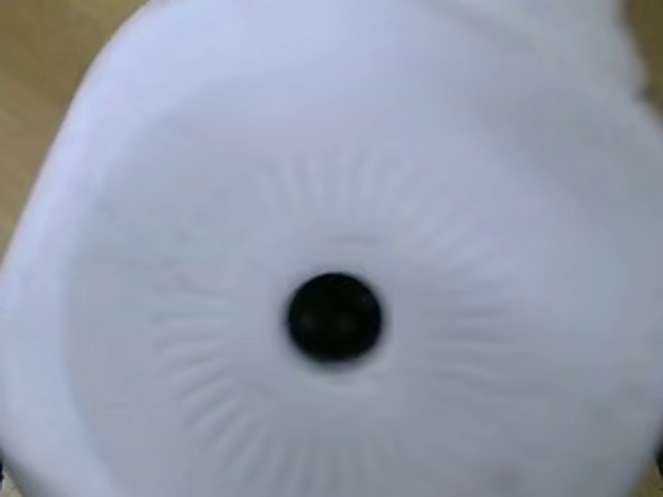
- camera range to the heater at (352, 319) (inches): 2.9
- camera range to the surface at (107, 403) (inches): 2.7
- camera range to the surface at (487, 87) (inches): 2.8
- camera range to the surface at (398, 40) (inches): 2.8
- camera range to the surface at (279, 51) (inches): 2.8
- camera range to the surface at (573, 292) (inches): 2.8
